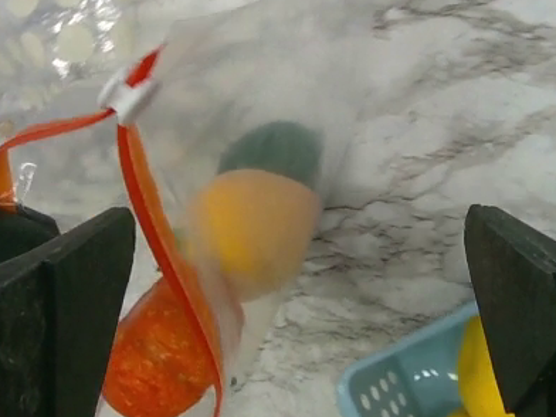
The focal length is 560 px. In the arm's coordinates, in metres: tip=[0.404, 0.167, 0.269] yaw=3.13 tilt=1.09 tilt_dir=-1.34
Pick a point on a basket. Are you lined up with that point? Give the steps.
Basket: pixel (399, 393)
Where the gripper would land if lowered straight down: (468, 226)
Offset right in the picture ≈ -0.046 m
Offset up in the picture ≈ -0.110 m
Picture right, in the arm's axes = (cos(yaw), sin(yaw)) = (cos(3.13), sin(3.13)) = (-1.000, 0.012)
Picture up, in the arm's axes = (-sin(yaw), cos(yaw)) = (-0.012, -1.000)
Move = offset right × picture right + offset up × picture up = -0.046 × (-1.000, 0.012) + (-0.110) × (-0.012, -1.000) = (0.047, 0.109) m
New position = tip + move = (0.404, 0.167) + (0.047, 0.109) = (0.451, 0.276) m
Length of the move = √(0.047² + 0.109²) = 0.119 m
Lined up (within 0.02 m)? 0.119 ≥ 0.02, so no
